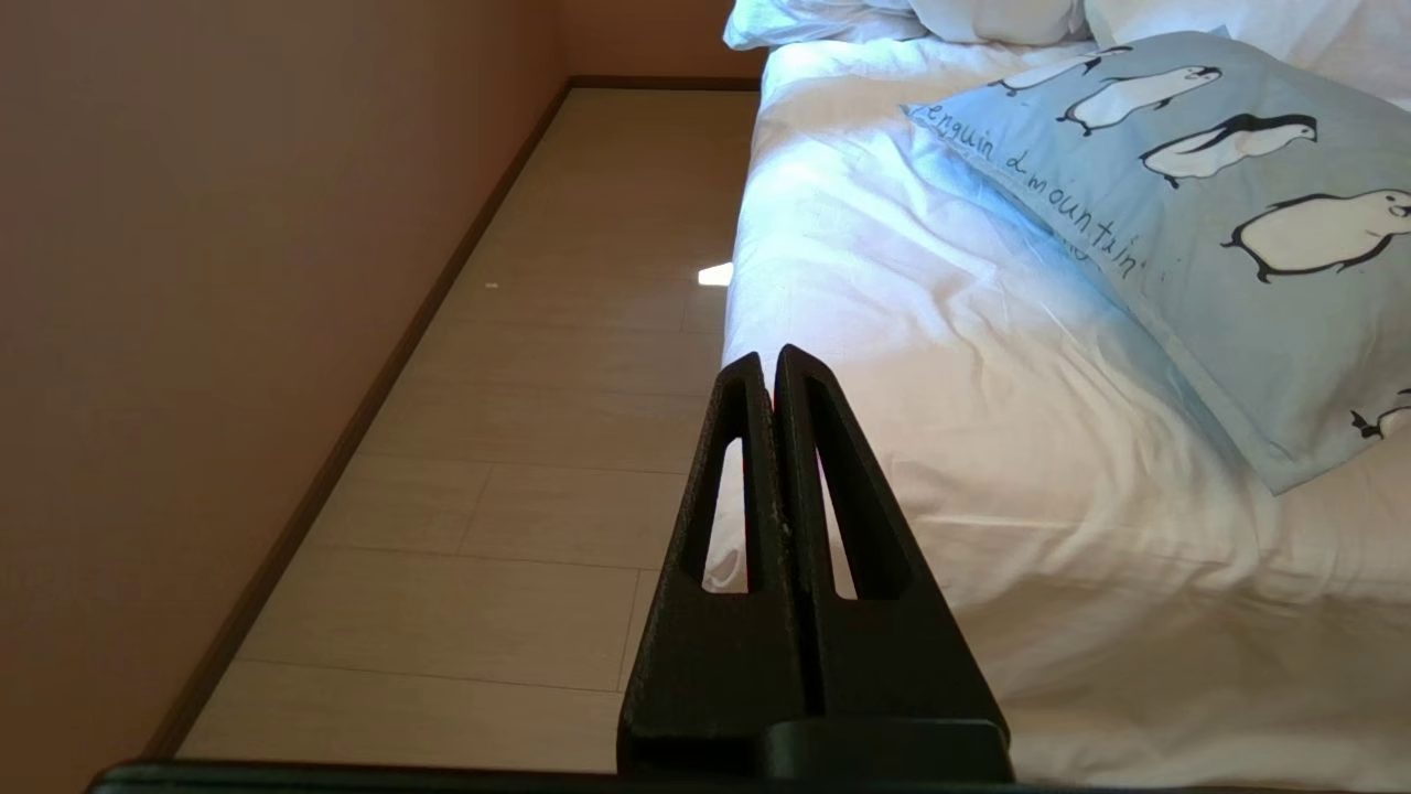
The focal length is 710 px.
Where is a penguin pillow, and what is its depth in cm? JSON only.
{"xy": [1207, 167], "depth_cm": 55.0}
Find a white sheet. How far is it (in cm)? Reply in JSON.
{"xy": [1183, 604], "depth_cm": 49.8}
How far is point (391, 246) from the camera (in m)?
1.430
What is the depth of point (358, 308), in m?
1.318
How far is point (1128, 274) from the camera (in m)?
0.567
